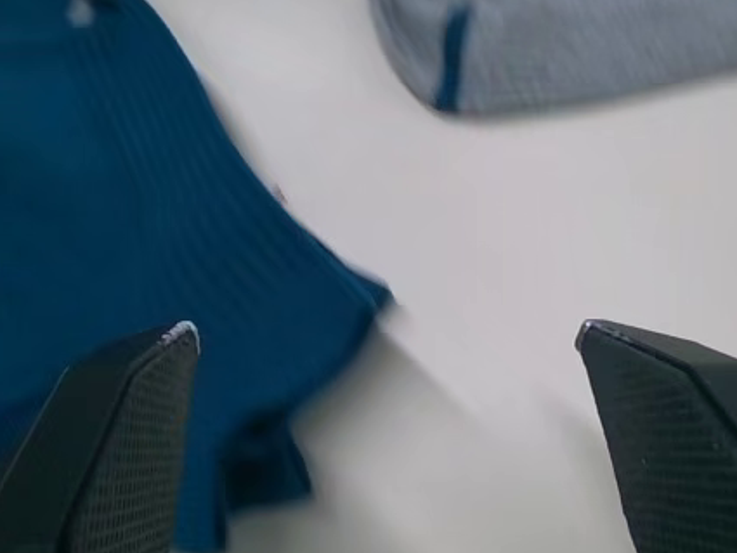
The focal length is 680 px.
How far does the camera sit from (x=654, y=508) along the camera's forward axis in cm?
8.3

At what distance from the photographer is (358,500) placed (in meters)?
0.15

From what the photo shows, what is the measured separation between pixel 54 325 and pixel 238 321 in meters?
0.05

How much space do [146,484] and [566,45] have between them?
7.11 inches

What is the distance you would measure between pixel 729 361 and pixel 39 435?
0.248 feet

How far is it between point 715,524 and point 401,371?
0.309ft

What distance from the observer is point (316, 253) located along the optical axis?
0.17 m

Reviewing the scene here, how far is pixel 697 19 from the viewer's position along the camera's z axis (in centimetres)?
21.2

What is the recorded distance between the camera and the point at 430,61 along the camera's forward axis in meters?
0.21

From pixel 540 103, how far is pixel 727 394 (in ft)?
0.47

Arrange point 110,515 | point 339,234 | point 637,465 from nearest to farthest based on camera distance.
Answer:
point 110,515 < point 637,465 < point 339,234

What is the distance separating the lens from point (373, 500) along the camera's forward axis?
0.15 meters

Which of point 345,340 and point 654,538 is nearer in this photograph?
point 654,538

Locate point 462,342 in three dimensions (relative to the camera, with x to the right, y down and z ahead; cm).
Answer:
(2.2, 1.6, 16.4)

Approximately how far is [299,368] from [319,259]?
28 millimetres

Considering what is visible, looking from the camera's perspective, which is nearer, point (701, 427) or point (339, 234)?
point (701, 427)

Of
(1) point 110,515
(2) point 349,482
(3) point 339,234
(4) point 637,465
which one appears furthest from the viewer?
(3) point 339,234

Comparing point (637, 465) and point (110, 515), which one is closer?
point (110, 515)

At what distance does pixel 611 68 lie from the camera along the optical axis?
8.03 inches

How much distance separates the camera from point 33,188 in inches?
7.38

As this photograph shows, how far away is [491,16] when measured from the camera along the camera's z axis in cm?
20.4

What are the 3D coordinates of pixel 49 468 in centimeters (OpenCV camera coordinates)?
(-3.0, 1.8, 6.2)

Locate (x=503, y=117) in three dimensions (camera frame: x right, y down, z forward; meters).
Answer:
(0.039, -0.047, 0.200)
